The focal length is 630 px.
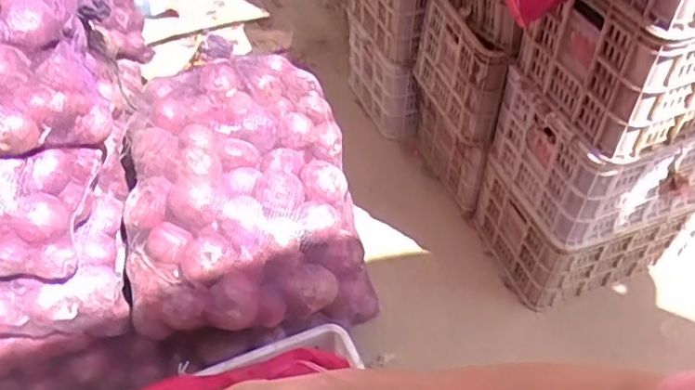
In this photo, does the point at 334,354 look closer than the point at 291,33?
Yes

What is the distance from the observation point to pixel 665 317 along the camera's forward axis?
149.8 centimetres

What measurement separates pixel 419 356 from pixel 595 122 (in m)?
0.694

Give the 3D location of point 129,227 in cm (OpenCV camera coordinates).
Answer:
(-40.5, 6.0, 116.8)

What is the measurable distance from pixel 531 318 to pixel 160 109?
986mm

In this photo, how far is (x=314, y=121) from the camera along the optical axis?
4.218ft

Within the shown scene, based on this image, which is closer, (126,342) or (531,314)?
(126,342)

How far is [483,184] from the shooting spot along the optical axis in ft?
5.221

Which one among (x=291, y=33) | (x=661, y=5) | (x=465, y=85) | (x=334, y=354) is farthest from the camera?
(x=291, y=33)

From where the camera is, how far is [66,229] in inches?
43.00

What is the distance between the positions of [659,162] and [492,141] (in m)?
0.370

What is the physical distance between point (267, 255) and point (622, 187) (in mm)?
700

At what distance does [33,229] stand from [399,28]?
0.994 m

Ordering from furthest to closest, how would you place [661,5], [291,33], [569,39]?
[291,33] → [569,39] → [661,5]

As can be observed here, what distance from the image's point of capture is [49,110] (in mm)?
1035

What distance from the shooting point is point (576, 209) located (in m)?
1.264

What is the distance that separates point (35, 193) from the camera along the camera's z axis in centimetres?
106.2

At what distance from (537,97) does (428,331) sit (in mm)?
639

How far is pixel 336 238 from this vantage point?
1.217 meters

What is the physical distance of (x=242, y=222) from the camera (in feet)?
3.759

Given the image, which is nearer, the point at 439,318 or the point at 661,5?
the point at 661,5

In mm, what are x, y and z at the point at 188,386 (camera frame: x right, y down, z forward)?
(-289, 348, 1139)

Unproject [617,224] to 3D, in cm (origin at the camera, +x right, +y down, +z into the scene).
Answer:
(58.3, 6.3, 135.8)
